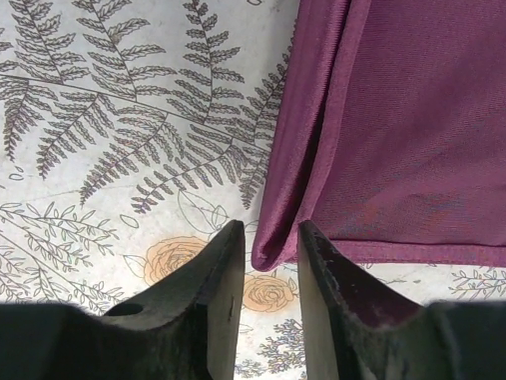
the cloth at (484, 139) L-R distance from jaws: 8 centimeters right.
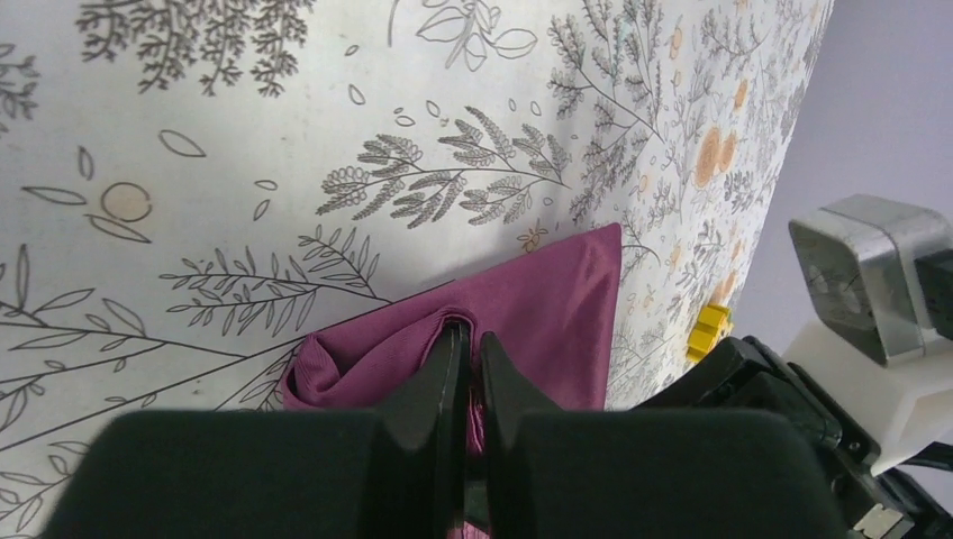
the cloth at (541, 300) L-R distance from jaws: 3 centimeters right.
